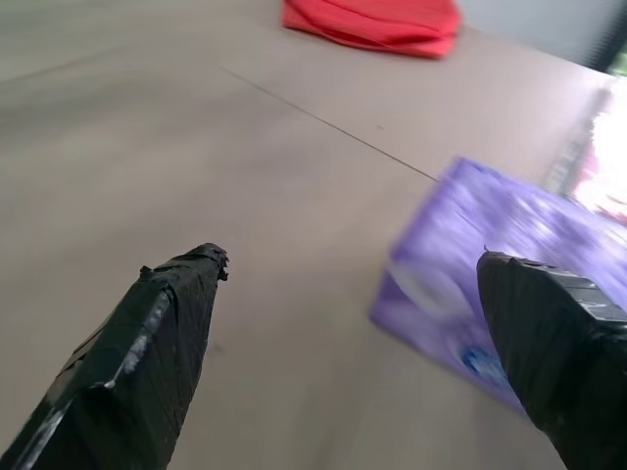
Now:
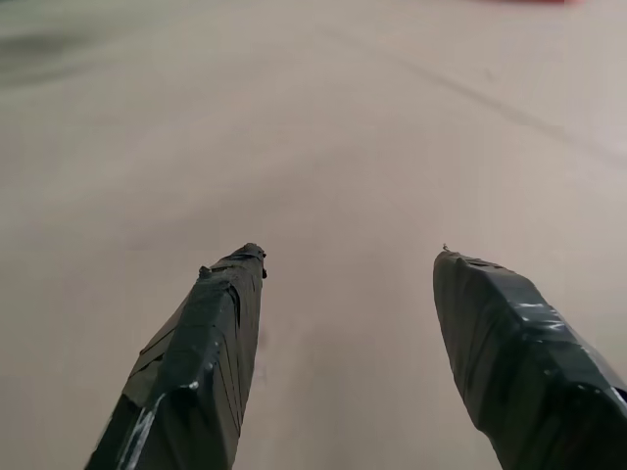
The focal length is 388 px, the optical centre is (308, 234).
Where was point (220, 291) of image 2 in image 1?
on the gripper
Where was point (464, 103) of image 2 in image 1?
[346, 135]
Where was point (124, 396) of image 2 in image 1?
on the gripper
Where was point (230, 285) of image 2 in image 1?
on the gripper
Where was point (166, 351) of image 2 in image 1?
on the gripper
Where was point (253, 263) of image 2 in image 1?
on the gripper
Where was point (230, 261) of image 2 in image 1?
on the gripper
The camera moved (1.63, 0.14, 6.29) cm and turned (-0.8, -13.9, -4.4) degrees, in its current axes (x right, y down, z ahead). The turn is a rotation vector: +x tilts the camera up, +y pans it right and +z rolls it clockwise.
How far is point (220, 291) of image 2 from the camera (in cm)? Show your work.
Match in image 1: it moves with the camera, so can't triangulate
Depth: about 7.1 cm
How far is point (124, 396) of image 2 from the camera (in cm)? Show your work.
Match in image 1: it moves with the camera, so can't triangulate
Depth: about 5.7 cm
